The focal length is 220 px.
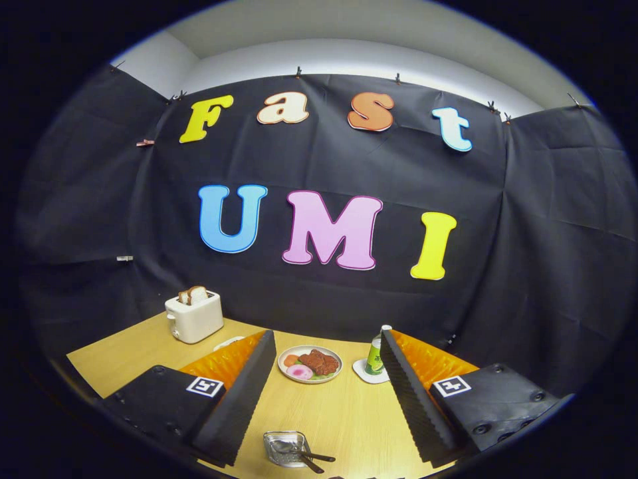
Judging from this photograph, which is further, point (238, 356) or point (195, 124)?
point (195, 124)

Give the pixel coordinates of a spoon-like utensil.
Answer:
(286, 447)

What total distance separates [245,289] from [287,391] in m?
0.51

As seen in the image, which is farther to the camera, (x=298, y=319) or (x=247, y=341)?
(x=298, y=319)

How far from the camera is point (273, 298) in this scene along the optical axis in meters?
0.83

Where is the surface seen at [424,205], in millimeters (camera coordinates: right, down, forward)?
(374, -142, 708)

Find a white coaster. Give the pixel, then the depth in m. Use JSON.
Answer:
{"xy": [361, 371], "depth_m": 0.530}

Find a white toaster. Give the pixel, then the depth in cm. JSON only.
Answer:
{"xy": [194, 317], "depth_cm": 61.7}

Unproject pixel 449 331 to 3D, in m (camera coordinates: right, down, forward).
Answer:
(0.557, 0.451, 0.732)

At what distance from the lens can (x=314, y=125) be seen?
73.4 cm

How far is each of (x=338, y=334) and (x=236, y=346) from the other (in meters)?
0.79

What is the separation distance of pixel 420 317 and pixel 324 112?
1000 mm

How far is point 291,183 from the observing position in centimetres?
77.1

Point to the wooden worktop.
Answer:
(340, 416)

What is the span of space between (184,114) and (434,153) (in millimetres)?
1257

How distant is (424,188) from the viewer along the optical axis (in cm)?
70.1

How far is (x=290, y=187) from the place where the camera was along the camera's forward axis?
774 millimetres

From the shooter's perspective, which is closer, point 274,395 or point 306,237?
point 274,395

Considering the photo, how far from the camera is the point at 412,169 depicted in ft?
2.30

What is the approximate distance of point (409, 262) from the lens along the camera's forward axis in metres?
0.73

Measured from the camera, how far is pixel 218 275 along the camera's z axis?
86.0cm
